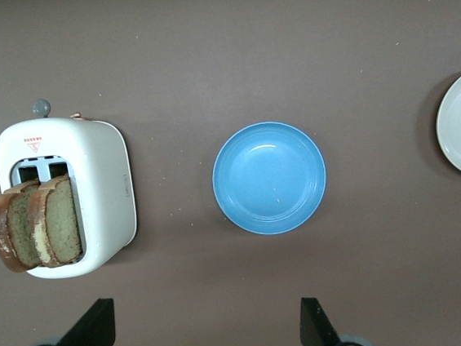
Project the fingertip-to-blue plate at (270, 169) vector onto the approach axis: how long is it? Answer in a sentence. It's 410 millimetres.
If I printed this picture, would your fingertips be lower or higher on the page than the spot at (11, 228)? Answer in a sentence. The fingertips are lower in the picture.
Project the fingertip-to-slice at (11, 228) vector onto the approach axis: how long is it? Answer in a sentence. It's 201 millimetres.
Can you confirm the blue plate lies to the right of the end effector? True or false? true
